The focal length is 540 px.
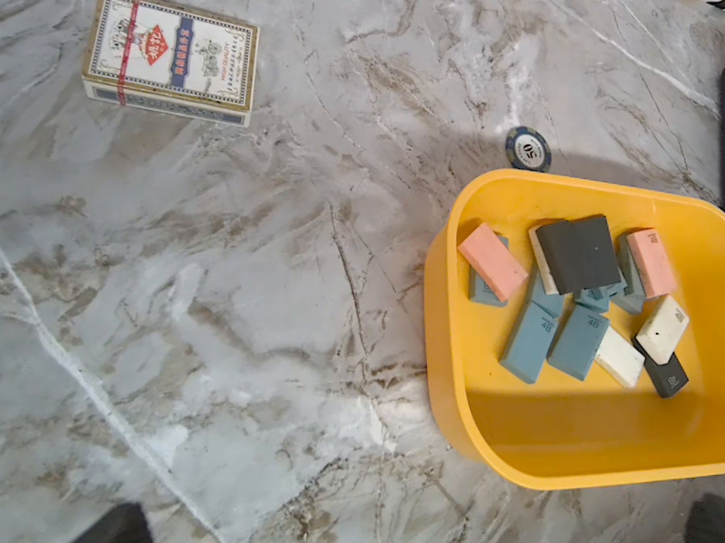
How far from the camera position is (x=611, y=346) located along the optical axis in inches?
14.14

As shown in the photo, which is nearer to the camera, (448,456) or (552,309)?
(448,456)

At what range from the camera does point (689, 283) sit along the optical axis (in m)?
0.390

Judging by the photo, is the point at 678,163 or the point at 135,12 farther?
the point at 678,163

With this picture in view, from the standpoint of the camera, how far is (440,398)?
297 mm

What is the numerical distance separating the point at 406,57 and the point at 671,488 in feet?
1.116

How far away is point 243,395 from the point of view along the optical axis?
30.1 cm

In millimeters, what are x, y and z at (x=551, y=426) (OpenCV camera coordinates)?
(123, 92, 343)

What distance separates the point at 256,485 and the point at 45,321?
0.128 meters

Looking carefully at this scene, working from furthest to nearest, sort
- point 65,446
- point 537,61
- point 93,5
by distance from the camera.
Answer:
point 537,61 > point 93,5 > point 65,446

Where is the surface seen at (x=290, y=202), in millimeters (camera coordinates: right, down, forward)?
(-42, -40, 334)

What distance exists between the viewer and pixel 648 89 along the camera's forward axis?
458 mm

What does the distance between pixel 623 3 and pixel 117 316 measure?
0.495 metres

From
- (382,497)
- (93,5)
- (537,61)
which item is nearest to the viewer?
(382,497)

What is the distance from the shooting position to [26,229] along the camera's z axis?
0.956 ft

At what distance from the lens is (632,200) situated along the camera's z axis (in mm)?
340

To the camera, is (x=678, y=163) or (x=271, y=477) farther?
(x=678, y=163)

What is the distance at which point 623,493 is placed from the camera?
0.351m

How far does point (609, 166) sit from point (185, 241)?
32.7 centimetres

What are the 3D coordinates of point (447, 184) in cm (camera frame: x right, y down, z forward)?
(6.0, -5.7, 36.9)

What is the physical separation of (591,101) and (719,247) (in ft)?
0.496

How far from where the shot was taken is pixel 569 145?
413 mm

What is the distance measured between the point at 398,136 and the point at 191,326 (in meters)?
0.175
